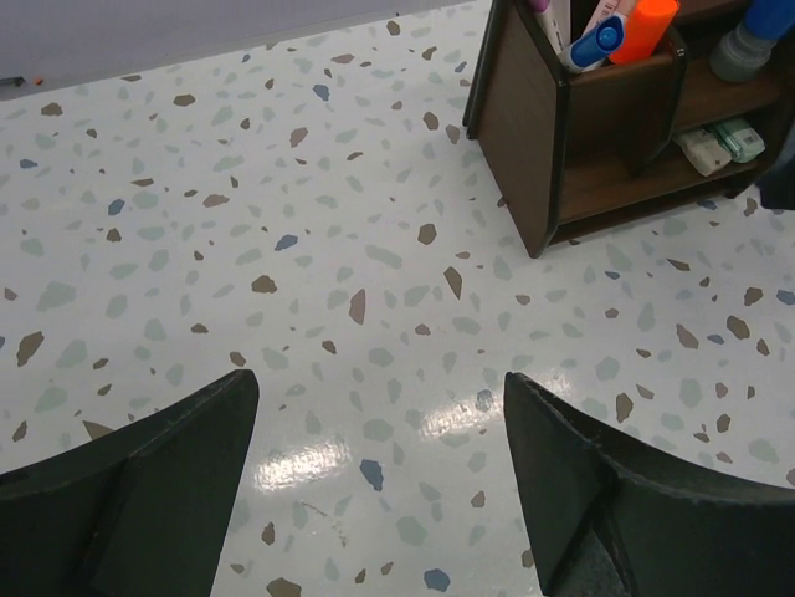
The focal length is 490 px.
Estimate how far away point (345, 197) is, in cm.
39.4
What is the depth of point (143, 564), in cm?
8.3
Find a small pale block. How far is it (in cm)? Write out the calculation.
Location: (703, 151)
Edges: (690, 162), (716, 138)
Apparent span = sqrt((716 - 690)^2 + (162 - 138)^2) = 35 px
Actual span ≈ 2.4 cm
Distance = focal length * actual span / apparent span = 490 * 2.4 / 35 = 33.6 cm
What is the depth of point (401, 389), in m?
0.336
